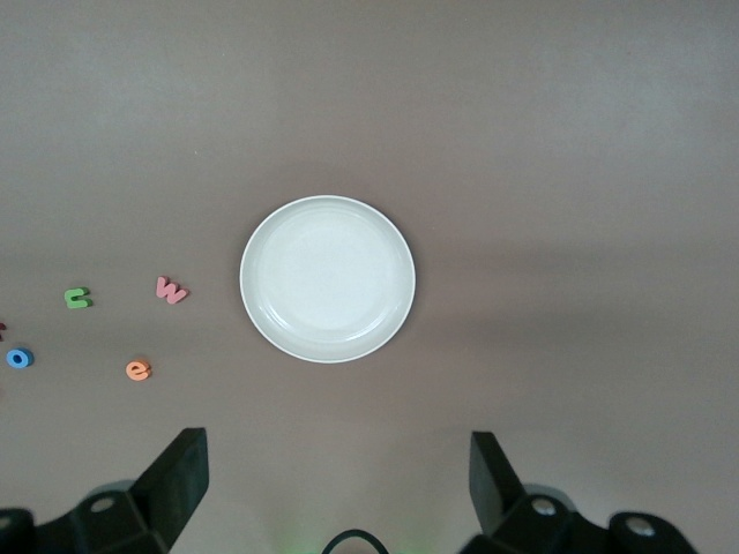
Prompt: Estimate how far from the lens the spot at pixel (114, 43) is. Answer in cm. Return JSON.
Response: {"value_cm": 45.7}

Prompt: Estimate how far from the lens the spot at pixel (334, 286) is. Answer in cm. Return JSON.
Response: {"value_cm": 52.7}

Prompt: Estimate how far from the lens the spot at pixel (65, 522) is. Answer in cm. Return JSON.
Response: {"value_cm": 10.3}

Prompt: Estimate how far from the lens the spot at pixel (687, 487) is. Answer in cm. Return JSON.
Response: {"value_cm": 61.6}

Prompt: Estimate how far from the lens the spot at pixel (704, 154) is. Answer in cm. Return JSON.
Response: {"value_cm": 50.1}

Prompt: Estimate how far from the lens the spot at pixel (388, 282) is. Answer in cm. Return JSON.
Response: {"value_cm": 52.5}

